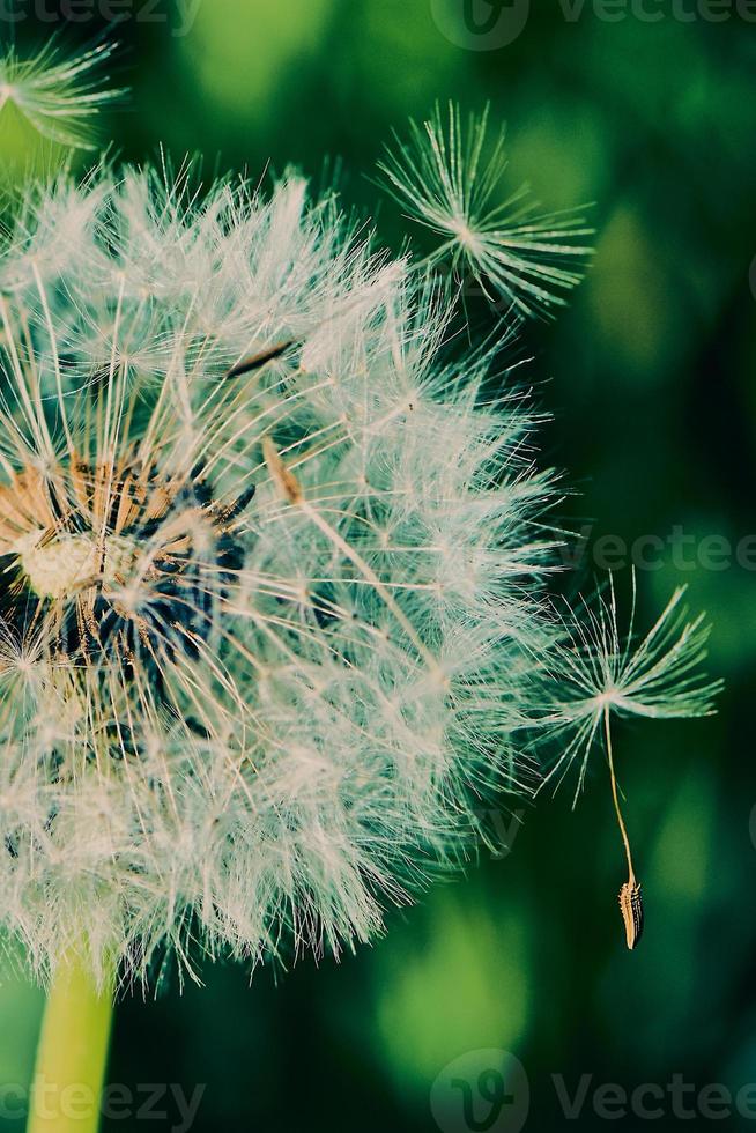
what length is the floating dandelion seed seen at x=624, y=693
No need to be exact. Spell it out.

Two centimetres.

i need the depth for the floating dandelion seed seen at x=624, y=693
No need to be exact. Spell it out.

Seven centimetres.

